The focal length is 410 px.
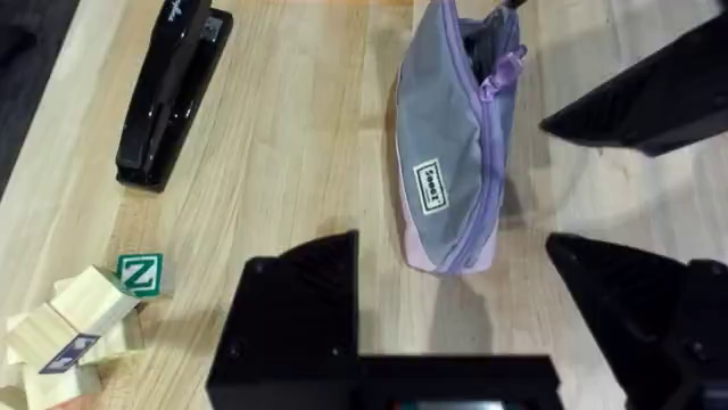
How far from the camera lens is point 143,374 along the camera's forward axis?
0.29 meters

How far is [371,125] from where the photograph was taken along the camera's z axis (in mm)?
378

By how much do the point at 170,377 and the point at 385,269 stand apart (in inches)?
6.88

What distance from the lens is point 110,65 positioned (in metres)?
0.37

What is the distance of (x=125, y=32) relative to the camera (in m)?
0.38

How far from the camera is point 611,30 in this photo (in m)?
0.45

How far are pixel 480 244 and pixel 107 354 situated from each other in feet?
0.84

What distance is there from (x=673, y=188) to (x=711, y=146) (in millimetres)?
72

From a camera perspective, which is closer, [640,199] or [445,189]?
[445,189]

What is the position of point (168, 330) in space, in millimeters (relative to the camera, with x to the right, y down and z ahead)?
(-140, 89, 302)

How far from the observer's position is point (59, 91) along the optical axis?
13.91 inches

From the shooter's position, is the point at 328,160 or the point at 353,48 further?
the point at 353,48

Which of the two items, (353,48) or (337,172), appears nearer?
(337,172)

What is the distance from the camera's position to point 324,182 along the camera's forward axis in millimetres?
354

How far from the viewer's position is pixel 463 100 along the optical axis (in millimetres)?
288

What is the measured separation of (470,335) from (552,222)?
0.418 ft

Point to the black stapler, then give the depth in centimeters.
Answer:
[171,92], 32.7 centimeters

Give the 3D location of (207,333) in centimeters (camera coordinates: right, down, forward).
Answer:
(-11.3, 9.1, 30.4)
